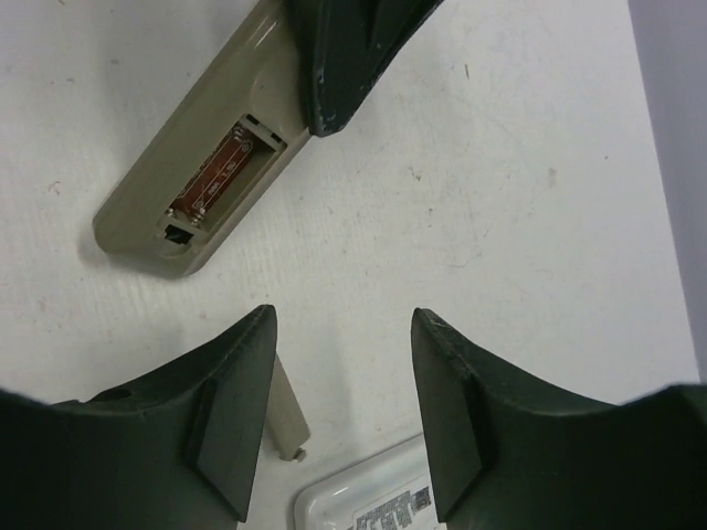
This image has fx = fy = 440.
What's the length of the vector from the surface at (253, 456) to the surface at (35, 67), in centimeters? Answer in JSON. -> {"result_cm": 17.9}
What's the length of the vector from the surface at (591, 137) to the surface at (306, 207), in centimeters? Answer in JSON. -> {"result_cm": 35.9}
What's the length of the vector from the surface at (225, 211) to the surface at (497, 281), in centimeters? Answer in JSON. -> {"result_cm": 23.1}
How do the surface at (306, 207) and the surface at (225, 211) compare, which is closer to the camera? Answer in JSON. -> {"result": "surface at (225, 211)"}
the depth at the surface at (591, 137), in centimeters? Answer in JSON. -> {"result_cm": 45.1}
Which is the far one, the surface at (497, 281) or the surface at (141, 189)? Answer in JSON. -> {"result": "surface at (497, 281)"}
